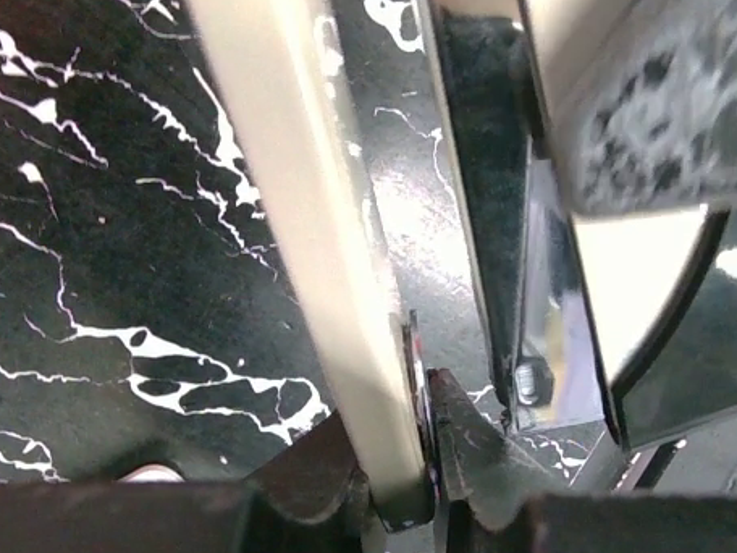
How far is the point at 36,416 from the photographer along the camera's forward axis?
229mm

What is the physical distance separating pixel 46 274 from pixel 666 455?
0.949 feet

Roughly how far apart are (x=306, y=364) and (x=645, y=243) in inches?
7.54

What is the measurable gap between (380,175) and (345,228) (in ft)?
0.61

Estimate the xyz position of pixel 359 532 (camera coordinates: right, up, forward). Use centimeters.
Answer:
(-0.1, -3.2, 7.8)

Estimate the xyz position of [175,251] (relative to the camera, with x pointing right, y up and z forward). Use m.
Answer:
(-0.070, 0.009, 0.235)

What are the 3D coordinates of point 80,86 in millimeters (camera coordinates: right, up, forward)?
(-97, 64, 222)

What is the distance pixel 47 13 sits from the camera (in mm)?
217

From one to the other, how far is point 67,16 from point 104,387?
127 mm

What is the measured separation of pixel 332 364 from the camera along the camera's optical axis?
0.07m

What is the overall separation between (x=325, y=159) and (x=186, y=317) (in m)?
0.19

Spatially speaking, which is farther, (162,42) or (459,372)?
(459,372)

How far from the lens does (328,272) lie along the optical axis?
7.0 cm

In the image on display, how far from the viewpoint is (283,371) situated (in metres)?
0.25

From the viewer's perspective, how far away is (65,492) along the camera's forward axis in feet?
0.12

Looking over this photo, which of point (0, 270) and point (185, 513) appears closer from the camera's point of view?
point (185, 513)

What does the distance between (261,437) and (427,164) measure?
127 mm

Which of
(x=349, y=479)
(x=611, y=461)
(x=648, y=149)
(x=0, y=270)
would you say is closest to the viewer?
(x=648, y=149)

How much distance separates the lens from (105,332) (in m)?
0.23

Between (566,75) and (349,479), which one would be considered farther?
(349,479)

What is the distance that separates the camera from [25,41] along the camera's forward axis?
0.22 m

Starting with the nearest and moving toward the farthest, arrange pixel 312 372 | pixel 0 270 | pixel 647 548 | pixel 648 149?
pixel 647 548 → pixel 648 149 → pixel 0 270 → pixel 312 372

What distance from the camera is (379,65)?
9.66 inches
